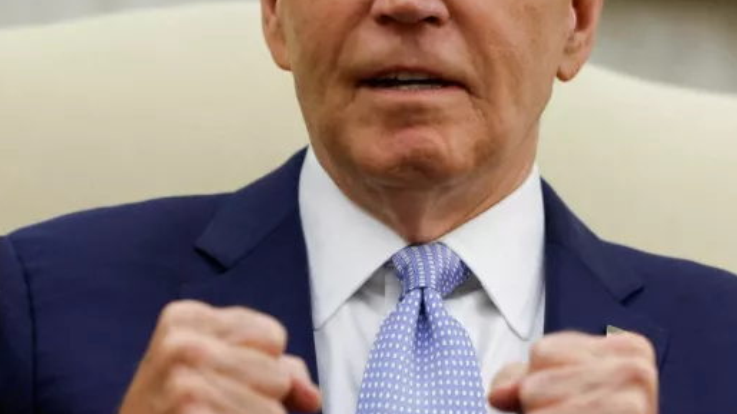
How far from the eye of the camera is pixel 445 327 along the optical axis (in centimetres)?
293

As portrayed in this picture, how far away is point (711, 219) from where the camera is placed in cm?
358

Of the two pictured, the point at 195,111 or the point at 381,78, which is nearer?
the point at 381,78

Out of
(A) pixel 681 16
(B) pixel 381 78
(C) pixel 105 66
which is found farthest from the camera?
(A) pixel 681 16

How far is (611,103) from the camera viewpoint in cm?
367

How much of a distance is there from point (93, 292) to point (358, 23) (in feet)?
1.06

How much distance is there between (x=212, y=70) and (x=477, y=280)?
507 mm

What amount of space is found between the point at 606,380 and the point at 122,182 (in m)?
1.10

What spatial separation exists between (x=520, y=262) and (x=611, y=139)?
489mm

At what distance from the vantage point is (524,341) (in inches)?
122

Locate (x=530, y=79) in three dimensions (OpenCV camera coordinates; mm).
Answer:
(134, -106, 3033)

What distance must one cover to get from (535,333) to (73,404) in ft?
1.49

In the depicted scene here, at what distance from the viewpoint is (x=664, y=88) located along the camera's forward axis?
3761mm

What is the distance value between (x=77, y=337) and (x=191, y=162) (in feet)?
1.80

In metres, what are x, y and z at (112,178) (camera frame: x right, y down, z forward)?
(-0.24, -0.03, 3.44)

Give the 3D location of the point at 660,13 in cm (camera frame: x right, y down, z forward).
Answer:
(42, -28, 530)

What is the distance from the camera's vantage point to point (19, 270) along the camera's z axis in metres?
3.02

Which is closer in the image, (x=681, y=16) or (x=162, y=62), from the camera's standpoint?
(x=162, y=62)

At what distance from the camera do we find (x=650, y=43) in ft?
17.4

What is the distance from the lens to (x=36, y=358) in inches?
115

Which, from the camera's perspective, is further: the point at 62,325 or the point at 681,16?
the point at 681,16

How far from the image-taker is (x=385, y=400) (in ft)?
9.29

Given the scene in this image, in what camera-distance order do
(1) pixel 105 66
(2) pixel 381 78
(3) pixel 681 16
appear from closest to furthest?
(2) pixel 381 78 → (1) pixel 105 66 → (3) pixel 681 16
